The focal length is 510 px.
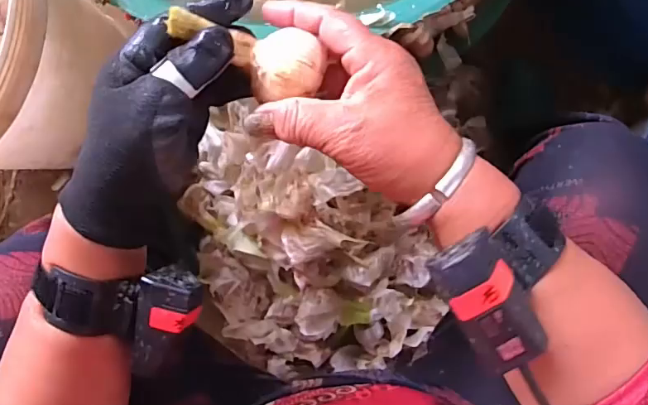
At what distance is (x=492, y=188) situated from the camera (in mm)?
250

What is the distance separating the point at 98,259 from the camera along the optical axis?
26.2 cm

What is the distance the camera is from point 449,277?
0.698 feet

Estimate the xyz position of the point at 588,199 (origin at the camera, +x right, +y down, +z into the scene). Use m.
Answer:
(0.163, 0.006, 0.285)

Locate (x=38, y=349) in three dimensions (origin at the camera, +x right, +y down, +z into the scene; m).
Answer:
(-0.160, 0.095, 0.256)

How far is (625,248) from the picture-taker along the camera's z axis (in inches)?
10.69

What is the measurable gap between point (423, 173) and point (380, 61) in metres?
0.061

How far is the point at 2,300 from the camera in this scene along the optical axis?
0.301 m

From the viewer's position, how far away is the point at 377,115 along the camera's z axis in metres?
0.243

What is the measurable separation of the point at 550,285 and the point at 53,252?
0.874 feet

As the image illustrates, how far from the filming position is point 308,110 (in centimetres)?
25.5

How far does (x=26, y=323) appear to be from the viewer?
26.1 cm

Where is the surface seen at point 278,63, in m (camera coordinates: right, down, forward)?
(-0.024, -0.075, 0.266)

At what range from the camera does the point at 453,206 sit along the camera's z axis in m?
0.251
